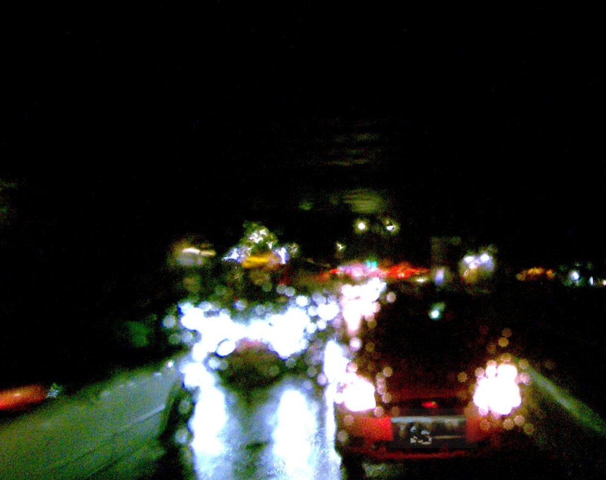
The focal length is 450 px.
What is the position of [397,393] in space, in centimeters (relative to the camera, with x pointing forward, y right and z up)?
(342, 74, -120)

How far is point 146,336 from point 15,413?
155 centimetres

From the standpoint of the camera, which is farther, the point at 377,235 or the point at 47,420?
the point at 377,235

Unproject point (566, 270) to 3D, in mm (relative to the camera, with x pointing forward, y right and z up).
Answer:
(55979, 36628, -3655)

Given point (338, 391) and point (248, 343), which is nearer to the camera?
point (338, 391)

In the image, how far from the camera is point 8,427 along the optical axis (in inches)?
112

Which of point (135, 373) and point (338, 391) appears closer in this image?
point (338, 391)

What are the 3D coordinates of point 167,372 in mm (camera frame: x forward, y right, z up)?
(4611, -1210, -1244)

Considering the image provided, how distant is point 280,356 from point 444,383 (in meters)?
5.39

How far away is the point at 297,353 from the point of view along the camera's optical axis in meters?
8.57

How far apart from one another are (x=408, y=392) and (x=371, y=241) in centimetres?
7546

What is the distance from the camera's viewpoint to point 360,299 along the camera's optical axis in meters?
34.7

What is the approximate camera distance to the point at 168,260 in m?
23.6

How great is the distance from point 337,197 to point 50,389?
53.3ft

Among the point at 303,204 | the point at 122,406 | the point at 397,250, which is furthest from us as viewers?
the point at 397,250

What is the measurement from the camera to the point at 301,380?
809 centimetres

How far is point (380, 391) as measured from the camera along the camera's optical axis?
3516 millimetres

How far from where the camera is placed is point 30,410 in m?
3.08

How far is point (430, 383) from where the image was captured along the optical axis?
3536 mm

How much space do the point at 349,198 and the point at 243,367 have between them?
11698mm

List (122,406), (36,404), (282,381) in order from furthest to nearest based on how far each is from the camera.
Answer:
(282,381)
(122,406)
(36,404)

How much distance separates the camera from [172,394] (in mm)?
4570

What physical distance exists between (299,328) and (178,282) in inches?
643
